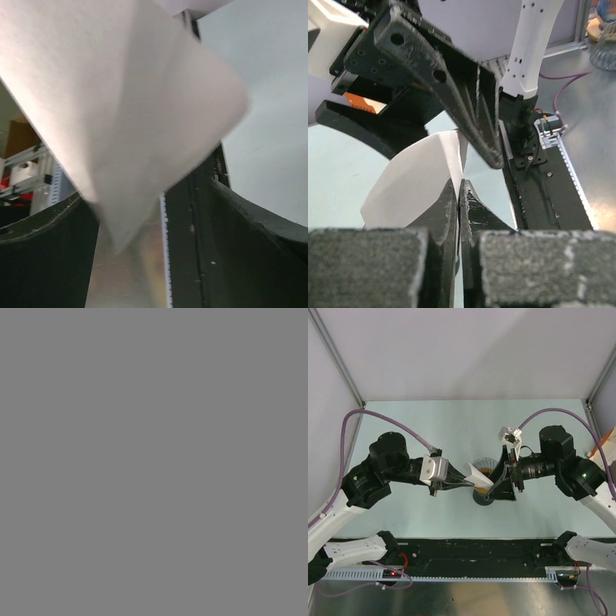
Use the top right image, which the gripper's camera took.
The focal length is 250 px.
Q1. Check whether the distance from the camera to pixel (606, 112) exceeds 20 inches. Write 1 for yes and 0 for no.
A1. 1

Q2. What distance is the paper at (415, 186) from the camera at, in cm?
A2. It's 16 centimetres away.

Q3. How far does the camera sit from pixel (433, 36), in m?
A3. That's 0.16 metres.

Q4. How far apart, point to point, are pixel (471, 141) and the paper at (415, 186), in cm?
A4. Close to 5 centimetres.

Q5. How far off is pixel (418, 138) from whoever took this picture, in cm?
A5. Roughly 24 centimetres.

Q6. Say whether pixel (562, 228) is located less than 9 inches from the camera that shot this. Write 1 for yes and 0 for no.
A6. 0

